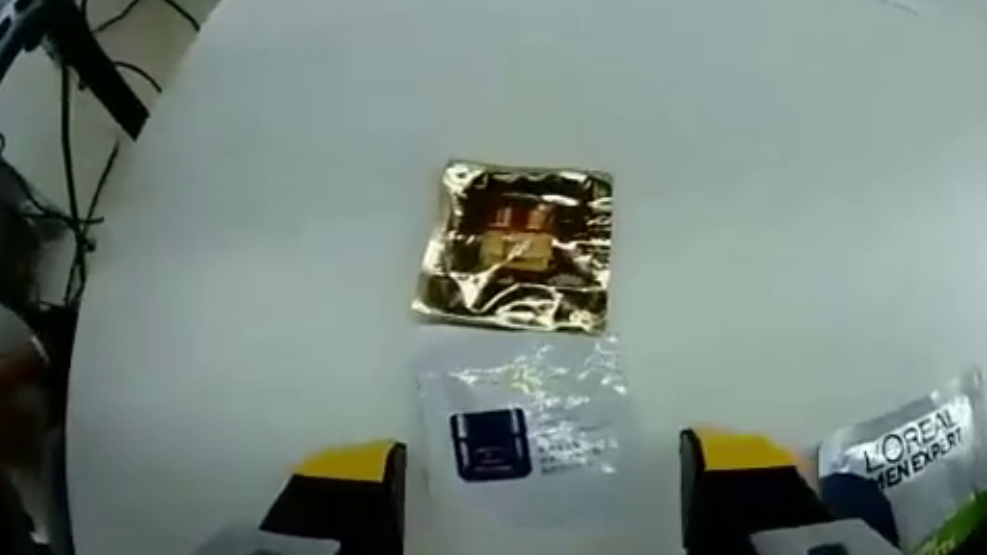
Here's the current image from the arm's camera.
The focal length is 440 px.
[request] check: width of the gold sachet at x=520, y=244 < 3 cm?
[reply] No
